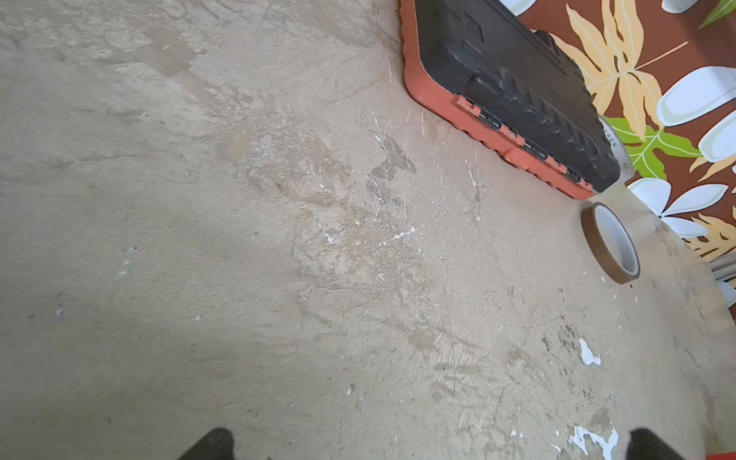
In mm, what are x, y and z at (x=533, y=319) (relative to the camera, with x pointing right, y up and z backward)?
(128, -64, -290)

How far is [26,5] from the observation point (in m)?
0.188

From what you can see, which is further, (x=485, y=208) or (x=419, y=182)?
(x=485, y=208)

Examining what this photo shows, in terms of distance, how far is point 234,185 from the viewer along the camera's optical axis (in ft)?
0.665

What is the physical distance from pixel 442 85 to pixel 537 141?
0.362 feet

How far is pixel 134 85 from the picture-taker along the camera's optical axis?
198 mm

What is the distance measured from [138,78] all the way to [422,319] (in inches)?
7.07

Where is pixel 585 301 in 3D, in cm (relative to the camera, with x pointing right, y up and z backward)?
(20.7, -6.4, -34.8)

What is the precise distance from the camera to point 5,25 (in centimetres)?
18.0

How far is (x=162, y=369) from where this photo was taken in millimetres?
155

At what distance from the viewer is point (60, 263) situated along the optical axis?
0.505 ft

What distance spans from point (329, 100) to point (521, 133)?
0.177 meters

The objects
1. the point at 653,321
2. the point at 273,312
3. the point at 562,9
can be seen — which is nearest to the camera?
the point at 273,312

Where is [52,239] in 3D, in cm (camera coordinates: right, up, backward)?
(-10.7, -0.3, -15.6)

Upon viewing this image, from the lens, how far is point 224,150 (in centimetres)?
20.8

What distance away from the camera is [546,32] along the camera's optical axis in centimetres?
45.9

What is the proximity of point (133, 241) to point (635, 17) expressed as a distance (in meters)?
0.554

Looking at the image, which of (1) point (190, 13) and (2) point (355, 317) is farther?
(1) point (190, 13)

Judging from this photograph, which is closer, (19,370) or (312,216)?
(19,370)

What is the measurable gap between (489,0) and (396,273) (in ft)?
0.973

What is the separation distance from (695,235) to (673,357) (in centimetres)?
42.0

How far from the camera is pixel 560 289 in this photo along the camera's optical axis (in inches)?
13.05

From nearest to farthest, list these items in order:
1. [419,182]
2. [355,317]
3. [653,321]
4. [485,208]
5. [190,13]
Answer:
[355,317] → [190,13] → [419,182] → [485,208] → [653,321]
